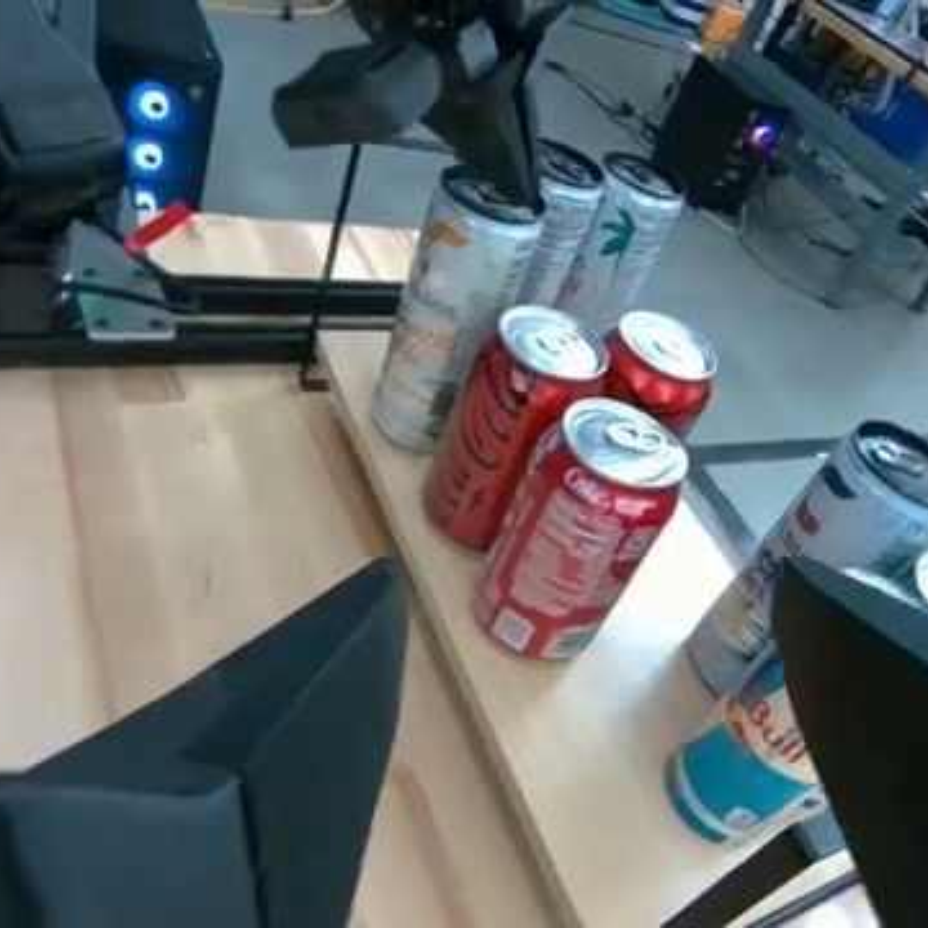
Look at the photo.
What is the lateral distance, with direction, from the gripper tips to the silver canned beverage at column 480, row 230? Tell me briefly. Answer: Looks like 3.5 cm left.
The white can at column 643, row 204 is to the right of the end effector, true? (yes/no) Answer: Yes.
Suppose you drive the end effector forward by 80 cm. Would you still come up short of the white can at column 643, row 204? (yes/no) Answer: No.
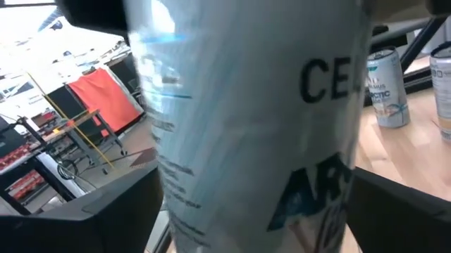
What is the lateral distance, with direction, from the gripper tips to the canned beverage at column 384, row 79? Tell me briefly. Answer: Looks like 28.1 cm right.
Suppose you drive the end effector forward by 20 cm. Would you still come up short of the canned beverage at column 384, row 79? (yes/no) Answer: Yes.
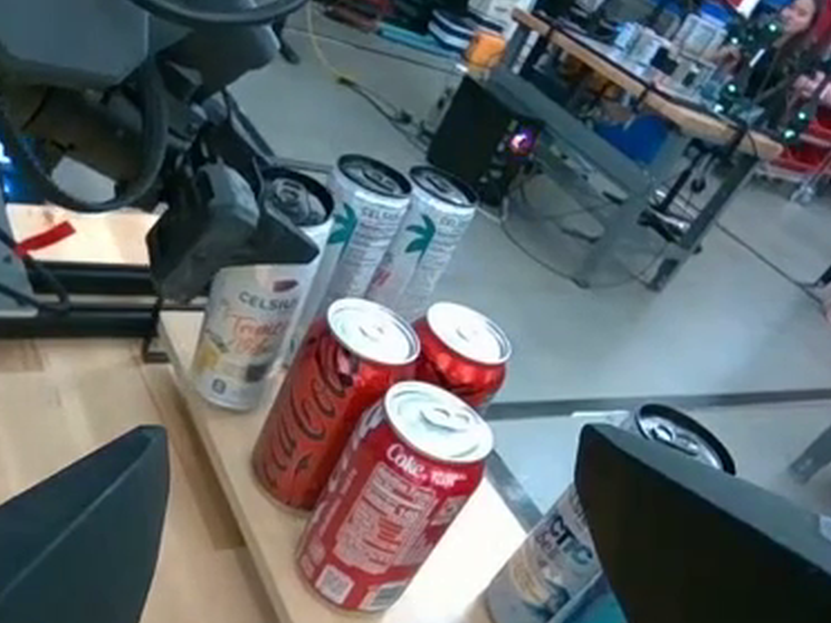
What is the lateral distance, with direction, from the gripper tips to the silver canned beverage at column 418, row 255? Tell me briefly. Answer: Looks like 5.8 cm right.
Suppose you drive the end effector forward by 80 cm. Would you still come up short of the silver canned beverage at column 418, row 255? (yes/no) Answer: No.
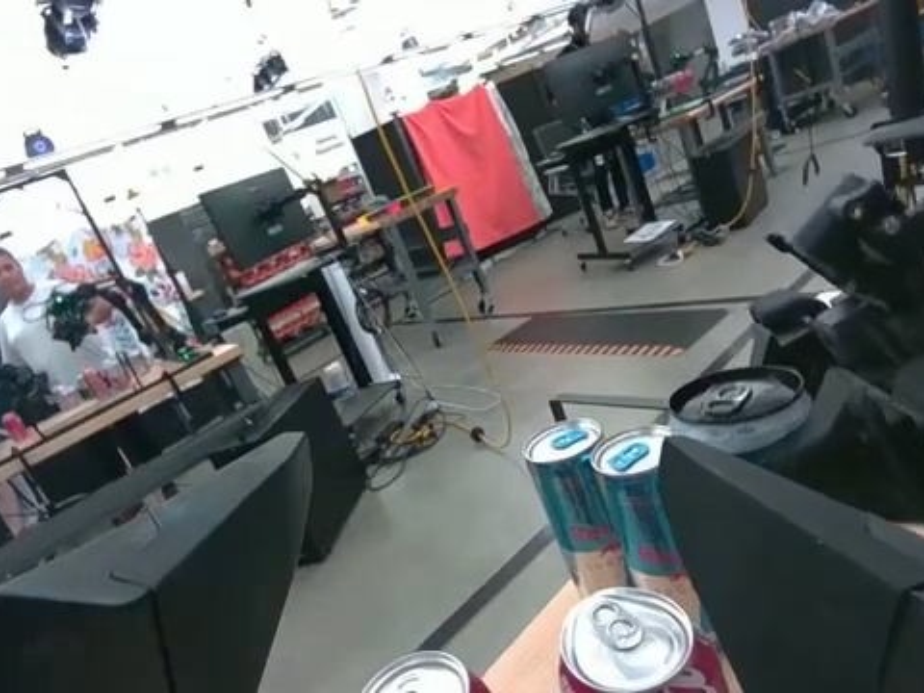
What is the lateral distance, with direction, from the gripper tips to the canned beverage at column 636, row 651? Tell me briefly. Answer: Looks like 7.1 cm right.
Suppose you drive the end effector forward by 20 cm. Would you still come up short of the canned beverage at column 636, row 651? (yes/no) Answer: No.
